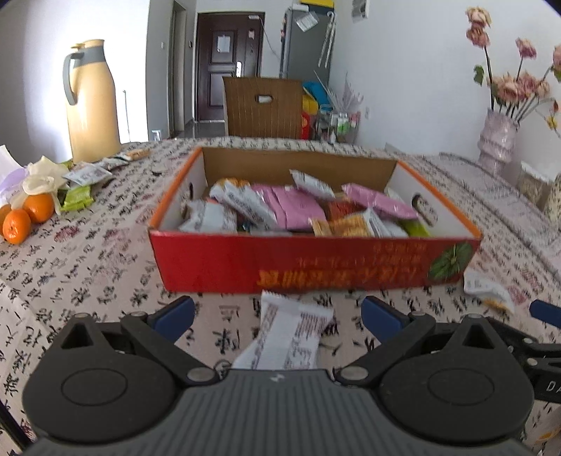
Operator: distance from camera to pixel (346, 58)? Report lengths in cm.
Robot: 207.1 cm.
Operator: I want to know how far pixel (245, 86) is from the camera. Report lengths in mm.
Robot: 1065 mm.
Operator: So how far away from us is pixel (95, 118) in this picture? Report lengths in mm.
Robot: 455 mm.
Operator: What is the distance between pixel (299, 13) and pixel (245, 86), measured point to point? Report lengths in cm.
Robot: 214.5 cm.
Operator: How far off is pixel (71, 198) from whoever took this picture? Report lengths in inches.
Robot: 12.7 in.
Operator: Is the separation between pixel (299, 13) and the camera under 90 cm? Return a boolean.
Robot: False
